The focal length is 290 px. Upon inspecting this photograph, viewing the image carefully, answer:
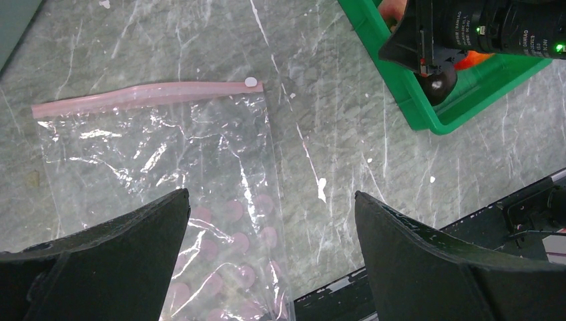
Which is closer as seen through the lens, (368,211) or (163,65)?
(368,211)

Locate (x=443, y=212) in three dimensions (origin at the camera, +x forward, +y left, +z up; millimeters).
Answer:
(431, -243, -76)

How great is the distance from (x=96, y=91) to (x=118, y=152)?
0.259ft

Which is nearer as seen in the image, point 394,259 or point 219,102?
point 394,259

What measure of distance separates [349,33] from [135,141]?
1.085ft

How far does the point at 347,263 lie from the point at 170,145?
0.915 ft

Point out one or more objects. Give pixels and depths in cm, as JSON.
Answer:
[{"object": "green tray", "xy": [401, 93], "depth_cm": 40.9}, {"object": "plum", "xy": [437, 85], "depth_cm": 38.6}]

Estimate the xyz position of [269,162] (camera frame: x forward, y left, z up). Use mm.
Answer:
(381, 16, -1)

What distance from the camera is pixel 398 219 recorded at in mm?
101

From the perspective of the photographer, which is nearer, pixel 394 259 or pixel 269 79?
pixel 394 259

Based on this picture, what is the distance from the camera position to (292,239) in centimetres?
37.9

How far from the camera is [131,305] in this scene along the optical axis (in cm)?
9.3

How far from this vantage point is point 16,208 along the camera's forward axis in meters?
0.316

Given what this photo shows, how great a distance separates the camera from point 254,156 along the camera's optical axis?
1.237ft

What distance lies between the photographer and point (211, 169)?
364mm

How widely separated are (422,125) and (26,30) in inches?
20.14

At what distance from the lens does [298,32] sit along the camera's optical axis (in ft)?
1.332

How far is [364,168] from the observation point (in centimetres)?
40.9
